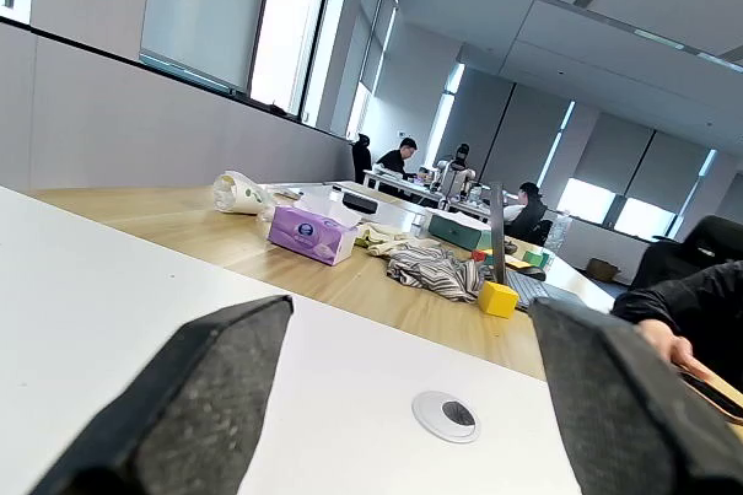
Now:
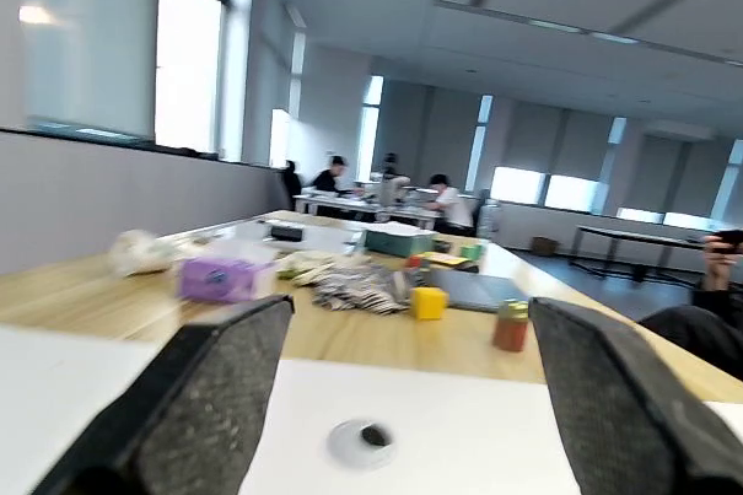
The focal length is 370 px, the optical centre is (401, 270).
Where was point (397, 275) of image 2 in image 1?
[470, 265]
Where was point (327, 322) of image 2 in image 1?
[399, 295]
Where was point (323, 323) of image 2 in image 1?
[395, 296]
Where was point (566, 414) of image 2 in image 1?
on the gripper
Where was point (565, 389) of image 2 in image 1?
on the gripper
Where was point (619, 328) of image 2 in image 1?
on the gripper
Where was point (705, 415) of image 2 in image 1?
on the gripper
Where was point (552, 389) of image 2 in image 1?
on the gripper
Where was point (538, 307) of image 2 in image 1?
on the gripper
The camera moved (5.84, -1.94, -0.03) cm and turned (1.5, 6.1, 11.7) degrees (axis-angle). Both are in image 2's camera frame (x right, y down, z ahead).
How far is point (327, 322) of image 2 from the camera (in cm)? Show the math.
Same point in image 1: (399, 295)
Lens distortion: small
Corrected for the turn = (399, 295) rotated by (-1.5, -6.1, -11.7) degrees = (366, 309)
Parallax in x = 366 − 327 = 39 px
Pixels from centre = 366 − 401 = -35 px
Depth = (focal length × move right − pixels from centre × move ahead) ÷ parallax = (370 × 5.84 − (-35) × (-0.03)) ÷ 39 = (2160.8 − 1.05) ÷ 39 = 2159.75 ÷ 39 = 55.4 cm
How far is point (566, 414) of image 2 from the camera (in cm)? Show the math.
Same point in image 1: it moves with the camera, so can't triangulate
Depth ≈ 7.8 cm
